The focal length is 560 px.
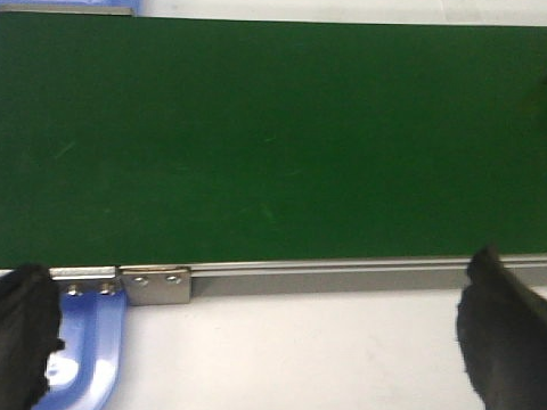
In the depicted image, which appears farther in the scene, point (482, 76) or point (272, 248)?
point (482, 76)

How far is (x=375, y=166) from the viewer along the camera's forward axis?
12.12 inches

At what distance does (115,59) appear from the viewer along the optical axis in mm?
311

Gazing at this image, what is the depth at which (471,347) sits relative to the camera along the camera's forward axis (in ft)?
0.334

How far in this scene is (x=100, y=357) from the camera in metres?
0.291

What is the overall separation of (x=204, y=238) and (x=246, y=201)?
30 millimetres

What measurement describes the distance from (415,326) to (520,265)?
0.249 feet

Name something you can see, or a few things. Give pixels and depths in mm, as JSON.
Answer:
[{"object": "green conveyor belt", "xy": [267, 146], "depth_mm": 304}]

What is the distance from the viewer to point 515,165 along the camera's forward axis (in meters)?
0.320

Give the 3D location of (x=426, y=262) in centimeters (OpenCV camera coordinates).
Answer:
(8.0, 3.0, 29.5)

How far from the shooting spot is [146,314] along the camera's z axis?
0.330 m

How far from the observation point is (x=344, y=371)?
0.333 m

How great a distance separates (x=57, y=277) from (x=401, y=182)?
0.182 meters

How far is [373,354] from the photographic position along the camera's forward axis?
33.9 centimetres

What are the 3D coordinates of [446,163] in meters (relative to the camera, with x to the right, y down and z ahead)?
(0.097, -0.023, 0.314)

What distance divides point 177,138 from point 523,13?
12.69 inches

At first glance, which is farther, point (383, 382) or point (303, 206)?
point (383, 382)

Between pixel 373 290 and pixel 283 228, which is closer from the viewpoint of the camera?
pixel 283 228
